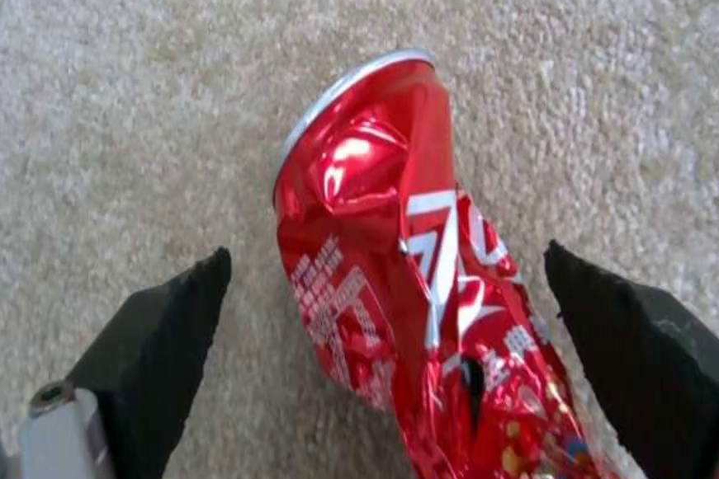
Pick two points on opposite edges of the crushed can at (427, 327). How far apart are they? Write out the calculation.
Actual size ≈ 5.8 cm
Edge pixels: (329, 374), (522, 283)
Size in the image = √((522 - 329)² + (374 - 283)²) = 213 px
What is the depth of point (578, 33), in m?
0.161
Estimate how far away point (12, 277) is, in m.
0.140
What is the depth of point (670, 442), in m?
0.081
